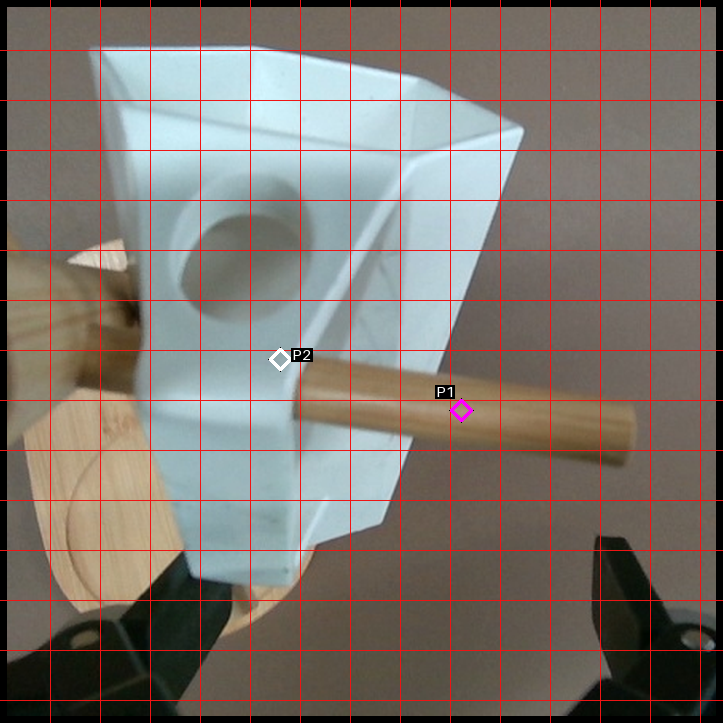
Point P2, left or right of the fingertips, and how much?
0.5 inches left
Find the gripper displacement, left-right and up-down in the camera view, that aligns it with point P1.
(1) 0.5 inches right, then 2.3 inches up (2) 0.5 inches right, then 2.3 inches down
1
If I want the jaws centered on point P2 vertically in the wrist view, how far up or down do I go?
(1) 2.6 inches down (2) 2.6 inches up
2
